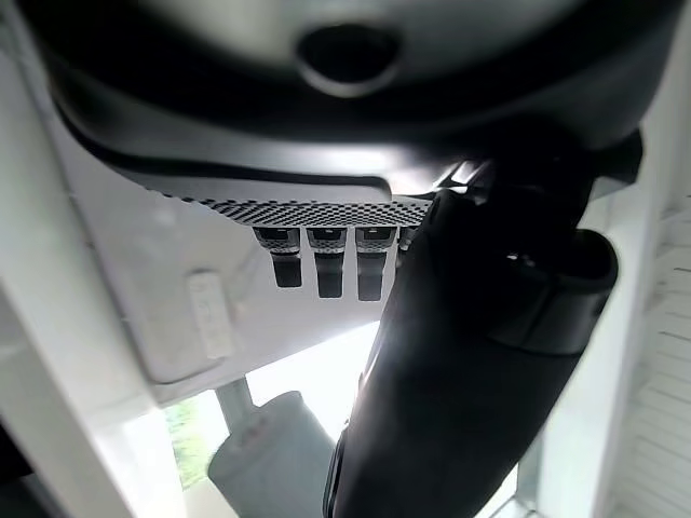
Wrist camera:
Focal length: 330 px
**Question:** Work out how far the point at (422, 261) is from the camera's viewpoint. Reply in plain English.
**Answer:** The camera sees the point at (422, 261) at a depth of 7.0 cm.

**Question:** Of the two, the point at (516, 368) and the point at (278, 251), which is closest to the camera? Reply in plain English.
**Answer:** Comparing how far the point at (516, 368) and the point at (278, 251) are from the camera, the nearer is the point at (516, 368).

**Question:** How much farther from the viewer is the point at (205, 314) than the point at (409, 218)? Reply in plain English.
**Answer:** Depth-wise, the point at (205, 314) exceeds the point at (409, 218) by 71.5 cm.

**Question:** Could you estimate how far the point at (234, 310) is from the camera? Reply in plain English.
**Answer:** The point at (234, 310) has a depth from the camera of 84.6 cm.

**Question:** what is distance between the point at (463, 477) and the point at (409, 218)
Reply in plain English.
**Answer:** Taking depth into account, the point at (463, 477) and the point at (409, 218) are 7.1 cm apart.

**Question:** What distance separates the point at (463, 477) from the camera? Reply in plain English.
**Answer:** The distance between the lens and the point at (463, 477) is 8.0 cm.

**Question:** distance the point at (278, 251) and the point at (422, 261)
Reply in plain English.
**Answer:** In the real scene, the point at (278, 251) and the point at (422, 261) are separated by 10.8 cm, point to point.

